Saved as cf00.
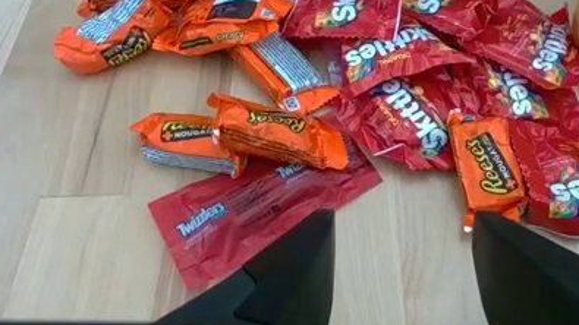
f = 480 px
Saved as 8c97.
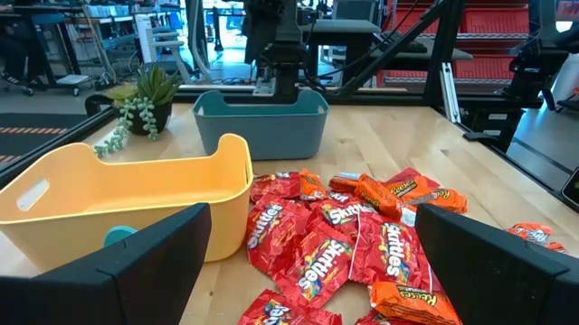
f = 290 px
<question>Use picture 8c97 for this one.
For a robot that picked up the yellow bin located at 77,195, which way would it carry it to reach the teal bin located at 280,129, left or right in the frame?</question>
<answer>right</answer>
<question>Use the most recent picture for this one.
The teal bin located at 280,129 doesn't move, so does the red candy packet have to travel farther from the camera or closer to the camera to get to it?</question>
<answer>farther</answer>
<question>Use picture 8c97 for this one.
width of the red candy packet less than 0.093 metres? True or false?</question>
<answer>true</answer>
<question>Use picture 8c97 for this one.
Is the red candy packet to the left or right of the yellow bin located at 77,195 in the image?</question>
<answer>right</answer>
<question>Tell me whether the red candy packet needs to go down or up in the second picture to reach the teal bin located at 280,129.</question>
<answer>up</answer>
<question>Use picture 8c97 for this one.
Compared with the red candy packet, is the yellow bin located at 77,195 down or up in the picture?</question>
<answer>up</answer>
